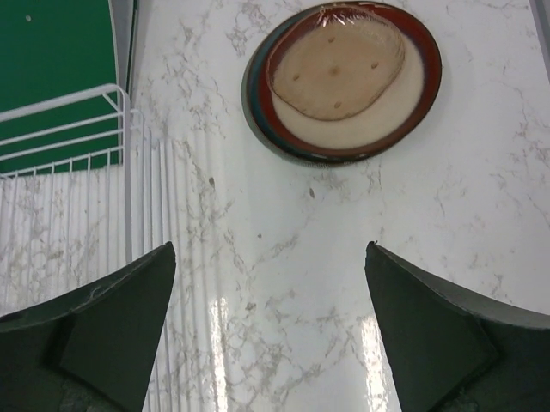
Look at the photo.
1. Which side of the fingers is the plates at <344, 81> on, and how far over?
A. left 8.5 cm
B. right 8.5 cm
B
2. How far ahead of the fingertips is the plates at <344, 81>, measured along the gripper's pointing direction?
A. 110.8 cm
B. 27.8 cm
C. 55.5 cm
B
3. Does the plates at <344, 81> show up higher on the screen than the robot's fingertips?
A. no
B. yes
B
